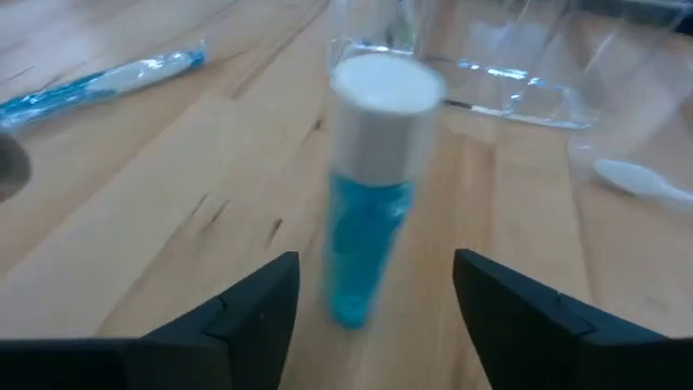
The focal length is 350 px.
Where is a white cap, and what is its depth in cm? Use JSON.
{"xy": [388, 88], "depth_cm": 7.1}
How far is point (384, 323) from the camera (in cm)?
13.1
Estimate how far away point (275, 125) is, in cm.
19.8
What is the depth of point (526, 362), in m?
0.072
